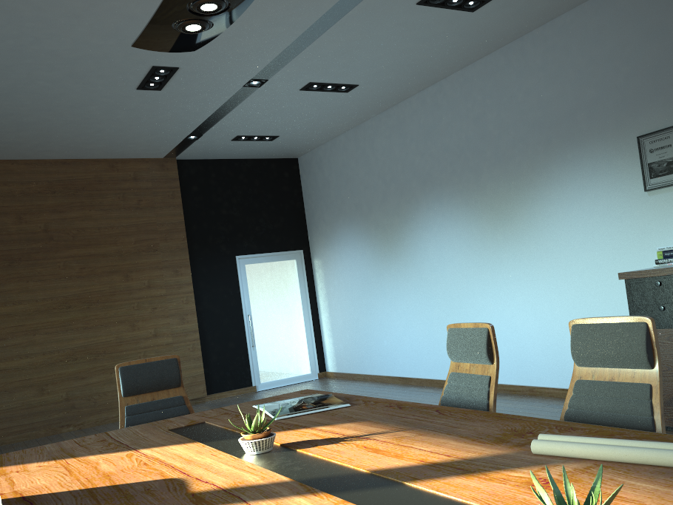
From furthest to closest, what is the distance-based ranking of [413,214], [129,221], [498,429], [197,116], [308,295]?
[308,295], [129,221], [413,214], [197,116], [498,429]

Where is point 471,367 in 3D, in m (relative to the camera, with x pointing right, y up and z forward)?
(0.70, -0.59, 3.38)

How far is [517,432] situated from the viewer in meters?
2.28

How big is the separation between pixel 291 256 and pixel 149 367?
22.6 ft

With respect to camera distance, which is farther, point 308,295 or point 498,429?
point 308,295

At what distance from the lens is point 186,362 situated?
9.60 metres

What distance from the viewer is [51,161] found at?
29.5 feet

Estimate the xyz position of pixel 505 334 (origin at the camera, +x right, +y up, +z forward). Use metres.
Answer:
(1.89, -0.92, 7.31)

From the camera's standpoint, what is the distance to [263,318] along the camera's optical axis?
10444 mm

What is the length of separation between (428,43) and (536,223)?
213 cm

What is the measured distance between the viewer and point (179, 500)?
77.3 inches

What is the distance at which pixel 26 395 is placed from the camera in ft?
27.8

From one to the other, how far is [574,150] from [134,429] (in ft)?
16.0

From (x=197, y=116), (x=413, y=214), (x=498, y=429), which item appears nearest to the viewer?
(x=498, y=429)

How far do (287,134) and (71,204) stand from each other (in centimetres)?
316

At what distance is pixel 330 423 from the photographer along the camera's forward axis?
2.87m

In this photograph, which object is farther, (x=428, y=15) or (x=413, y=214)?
(x=413, y=214)

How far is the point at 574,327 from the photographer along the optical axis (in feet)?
9.24

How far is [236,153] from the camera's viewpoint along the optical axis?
10162mm

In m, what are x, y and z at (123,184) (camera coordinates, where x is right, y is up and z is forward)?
(-3.07, 0.98, 9.47)

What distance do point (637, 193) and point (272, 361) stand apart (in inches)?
248

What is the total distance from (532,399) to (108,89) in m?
5.39

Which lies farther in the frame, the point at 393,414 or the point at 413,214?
the point at 413,214
